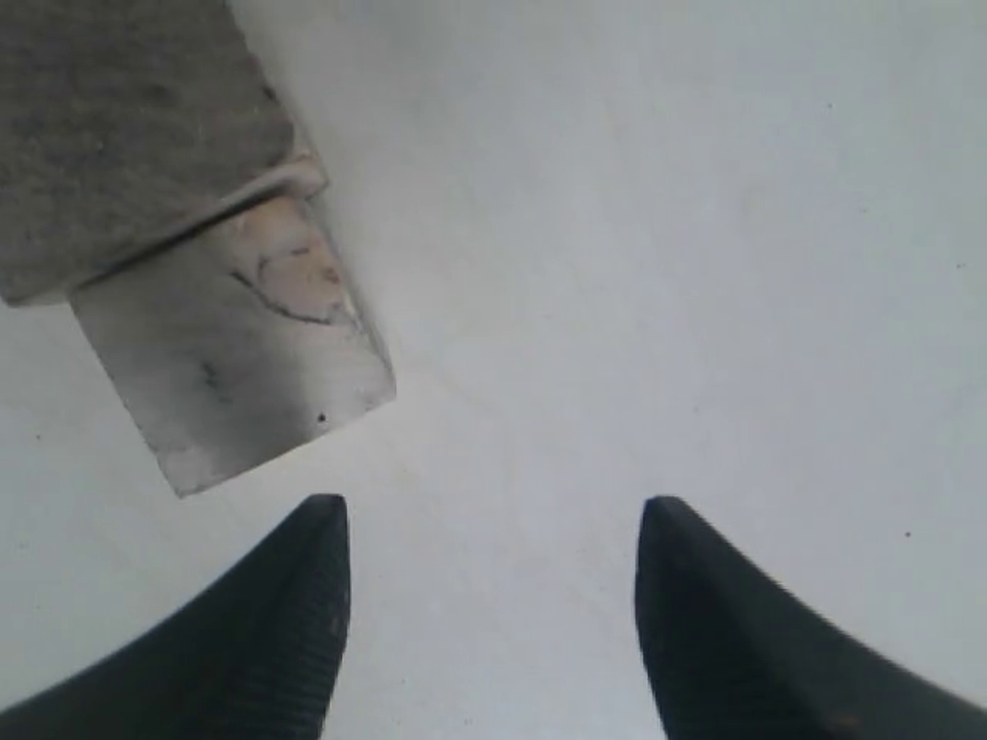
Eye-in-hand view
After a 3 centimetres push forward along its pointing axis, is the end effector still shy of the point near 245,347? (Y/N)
N

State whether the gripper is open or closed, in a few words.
The gripper is open.

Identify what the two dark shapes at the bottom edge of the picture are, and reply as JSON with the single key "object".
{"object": "gripper fingers"}

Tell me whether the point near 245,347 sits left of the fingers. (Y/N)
Y

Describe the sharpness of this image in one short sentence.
The image is somewhat soft and blurry, with little fine detail.

